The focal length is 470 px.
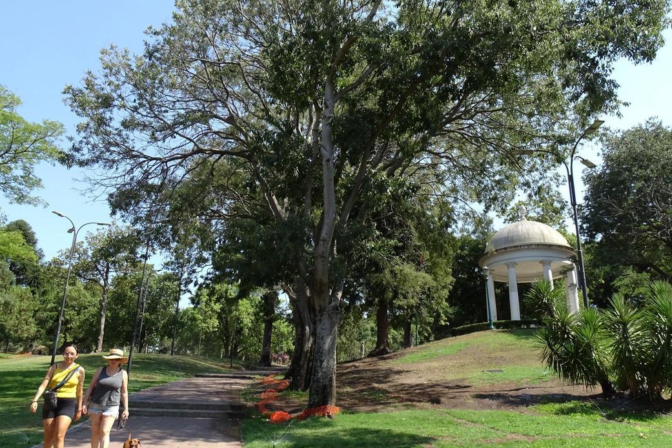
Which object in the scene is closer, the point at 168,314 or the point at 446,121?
the point at 446,121

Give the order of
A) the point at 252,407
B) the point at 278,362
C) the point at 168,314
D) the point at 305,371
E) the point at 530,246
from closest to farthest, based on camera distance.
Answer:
the point at 252,407, the point at 305,371, the point at 530,246, the point at 168,314, the point at 278,362

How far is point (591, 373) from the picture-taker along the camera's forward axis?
1248 centimetres

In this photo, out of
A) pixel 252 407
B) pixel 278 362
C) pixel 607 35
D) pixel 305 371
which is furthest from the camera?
pixel 278 362

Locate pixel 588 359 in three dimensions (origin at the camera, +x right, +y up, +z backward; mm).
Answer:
(6835, -3667, -12572)

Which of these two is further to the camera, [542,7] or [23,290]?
[23,290]

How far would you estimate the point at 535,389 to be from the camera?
14.3m

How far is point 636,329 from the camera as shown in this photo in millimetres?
11844

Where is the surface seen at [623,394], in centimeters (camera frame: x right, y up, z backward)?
(755, -447, -1215)

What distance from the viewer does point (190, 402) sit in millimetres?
13336

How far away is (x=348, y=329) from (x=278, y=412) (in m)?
33.3

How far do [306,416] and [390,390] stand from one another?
18.8 feet

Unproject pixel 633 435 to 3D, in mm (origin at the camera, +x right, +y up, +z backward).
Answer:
(5621, -3996, -8714)

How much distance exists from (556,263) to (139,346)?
43.1 meters

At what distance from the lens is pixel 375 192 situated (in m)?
12.4

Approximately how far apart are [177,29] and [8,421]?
1150cm

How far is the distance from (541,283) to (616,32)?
24.8 ft

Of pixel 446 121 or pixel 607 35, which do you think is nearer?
pixel 607 35

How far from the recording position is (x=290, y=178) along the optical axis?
533 inches

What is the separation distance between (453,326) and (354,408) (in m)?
42.3

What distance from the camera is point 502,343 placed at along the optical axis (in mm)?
24771

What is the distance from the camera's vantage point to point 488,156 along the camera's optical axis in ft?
55.5

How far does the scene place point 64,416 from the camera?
634 cm
